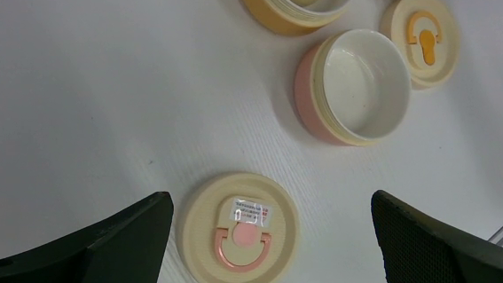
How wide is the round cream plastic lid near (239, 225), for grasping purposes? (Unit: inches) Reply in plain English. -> The round cream plastic lid near (239, 225) is approximately 4.5 inches in width.
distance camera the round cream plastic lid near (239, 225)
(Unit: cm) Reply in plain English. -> In this image, the depth of the round cream plastic lid near (239, 225) is roughly 31.5 centimetres.
